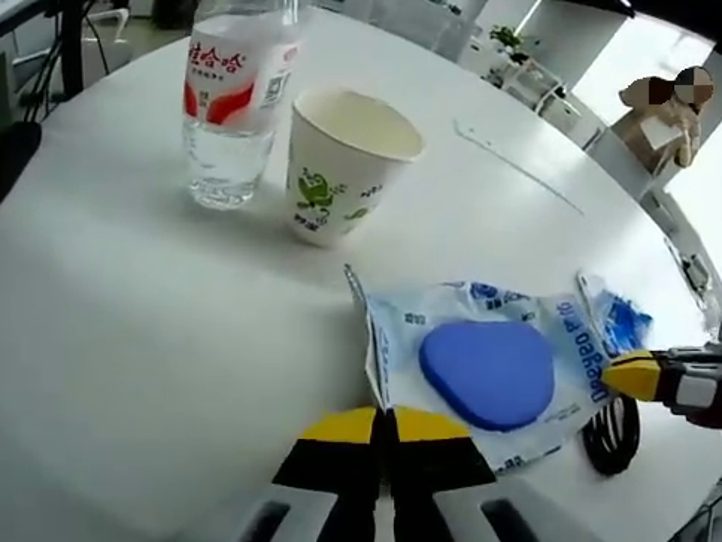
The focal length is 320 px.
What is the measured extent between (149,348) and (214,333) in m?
0.035

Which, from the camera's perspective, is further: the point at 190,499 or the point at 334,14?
the point at 334,14

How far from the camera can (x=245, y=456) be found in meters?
0.116

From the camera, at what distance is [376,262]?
0.208 metres

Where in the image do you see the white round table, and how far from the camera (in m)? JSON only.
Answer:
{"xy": [124, 317], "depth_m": 0.127}

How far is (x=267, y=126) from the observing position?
15.0 centimetres

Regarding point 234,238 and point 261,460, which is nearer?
point 261,460

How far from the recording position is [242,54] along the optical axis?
10.6 centimetres

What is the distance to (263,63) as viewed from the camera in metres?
0.114

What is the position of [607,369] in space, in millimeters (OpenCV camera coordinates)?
(178, 73, 168)

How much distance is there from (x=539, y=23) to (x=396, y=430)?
6.137 metres

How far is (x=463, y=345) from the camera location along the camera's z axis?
0.564 ft

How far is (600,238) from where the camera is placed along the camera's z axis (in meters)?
0.427

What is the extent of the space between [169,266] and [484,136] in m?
0.468

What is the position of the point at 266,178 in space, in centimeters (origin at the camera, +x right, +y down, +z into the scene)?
(-7.0, -6.7, 21.6)

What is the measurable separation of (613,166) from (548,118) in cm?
196.1

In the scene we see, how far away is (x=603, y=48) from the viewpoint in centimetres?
241.4
